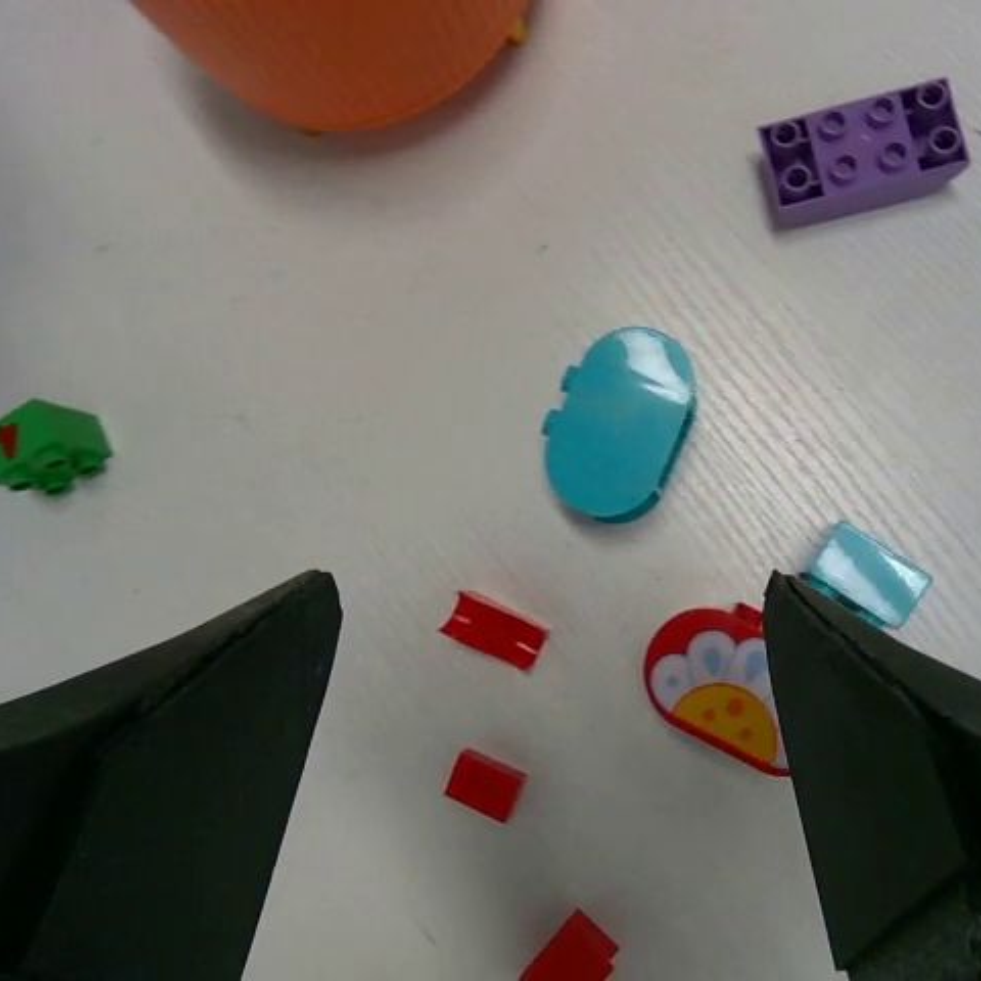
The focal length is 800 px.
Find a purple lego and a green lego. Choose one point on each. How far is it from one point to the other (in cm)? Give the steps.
Purple lego: at (879, 152), depth ≈ 26.0 cm
Green lego: at (48, 444), depth ≈ 29.3 cm
Gap in the image plane ≈ 30.9 cm
Depth gap = 29.3 - 26.0 = 3.3 cm
Total distance = √(gap in the image plane² + depth gap²) = √(30.9² + 3.3²) = 31.1 cm
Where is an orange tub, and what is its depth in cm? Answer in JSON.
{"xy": [325, 66], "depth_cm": 25.5}
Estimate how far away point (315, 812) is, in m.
0.292
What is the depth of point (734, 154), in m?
0.291
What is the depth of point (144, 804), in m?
0.085
